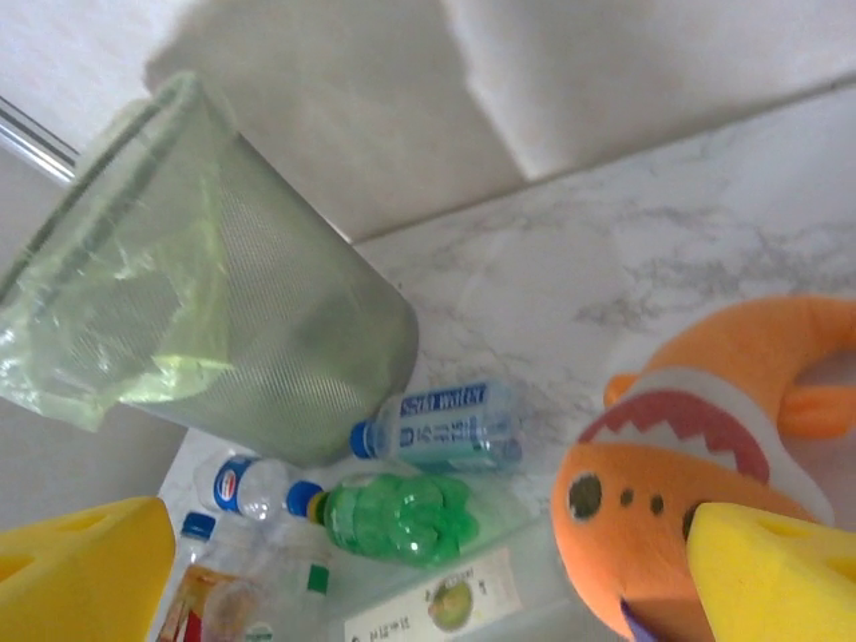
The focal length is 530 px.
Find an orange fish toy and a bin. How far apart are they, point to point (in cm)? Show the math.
Orange fish toy: at (696, 456), depth ≈ 22.6 cm
Bin: at (229, 336), depth ≈ 35.9 cm
Offset across the image ≈ 25.6 cm
Depth offset = 35.9 − 22.6 = 13.3 cm
Total distance = √(offset across the image² + depth offset²) = √(25.6² + 13.3²) = 28.8 cm
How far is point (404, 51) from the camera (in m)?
0.45
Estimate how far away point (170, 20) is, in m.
0.48
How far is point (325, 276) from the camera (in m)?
0.43
